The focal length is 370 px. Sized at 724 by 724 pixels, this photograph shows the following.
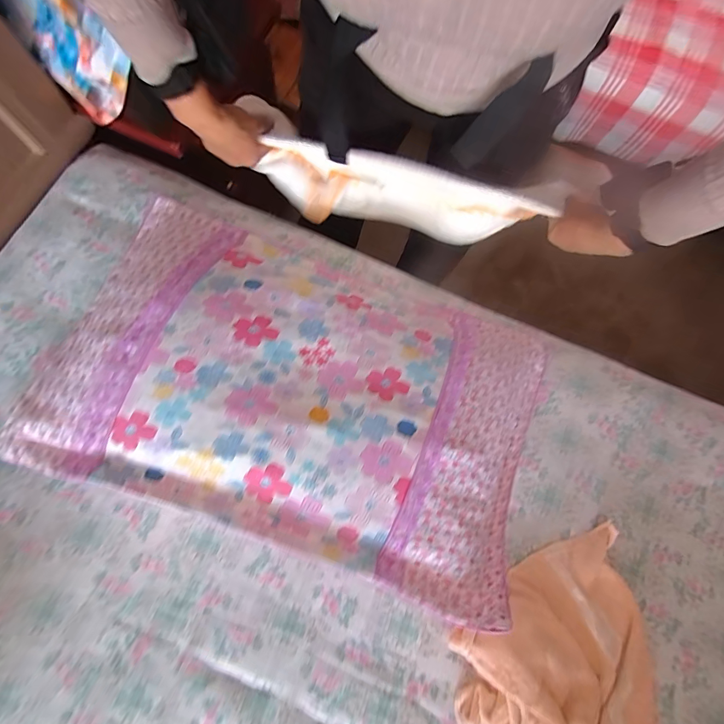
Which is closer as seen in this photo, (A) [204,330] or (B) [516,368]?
(A) [204,330]

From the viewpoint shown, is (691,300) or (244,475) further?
(691,300)

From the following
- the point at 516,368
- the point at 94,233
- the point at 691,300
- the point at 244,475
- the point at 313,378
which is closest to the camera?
the point at 244,475

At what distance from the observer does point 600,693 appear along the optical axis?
469mm

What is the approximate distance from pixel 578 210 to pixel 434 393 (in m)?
0.293

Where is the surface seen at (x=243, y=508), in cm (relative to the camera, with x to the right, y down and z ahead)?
(-14.7, 18.2, 46.4)

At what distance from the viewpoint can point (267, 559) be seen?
1.725 feet

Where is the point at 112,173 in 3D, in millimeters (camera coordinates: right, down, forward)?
(-429, -324, 670)

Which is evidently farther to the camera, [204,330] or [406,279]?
[406,279]

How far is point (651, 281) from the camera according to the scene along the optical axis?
4.360 ft

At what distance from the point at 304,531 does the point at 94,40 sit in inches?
30.04

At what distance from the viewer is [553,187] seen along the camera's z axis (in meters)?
0.524

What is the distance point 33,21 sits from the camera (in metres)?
0.583

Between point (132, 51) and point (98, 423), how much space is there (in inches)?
16.15

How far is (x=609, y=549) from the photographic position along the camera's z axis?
1.759ft

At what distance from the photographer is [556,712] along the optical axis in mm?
444

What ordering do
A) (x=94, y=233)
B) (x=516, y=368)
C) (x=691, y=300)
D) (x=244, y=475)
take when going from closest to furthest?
(x=244, y=475) < (x=516, y=368) < (x=94, y=233) < (x=691, y=300)

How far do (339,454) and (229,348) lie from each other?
0.675 ft

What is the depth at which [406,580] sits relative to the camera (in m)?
0.442

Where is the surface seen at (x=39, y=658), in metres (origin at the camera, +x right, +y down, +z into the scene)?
(-0.408, 0.376, 0.478)

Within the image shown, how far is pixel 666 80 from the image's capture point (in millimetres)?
940

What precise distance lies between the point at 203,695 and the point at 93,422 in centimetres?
37.5

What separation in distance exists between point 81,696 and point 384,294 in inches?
26.77
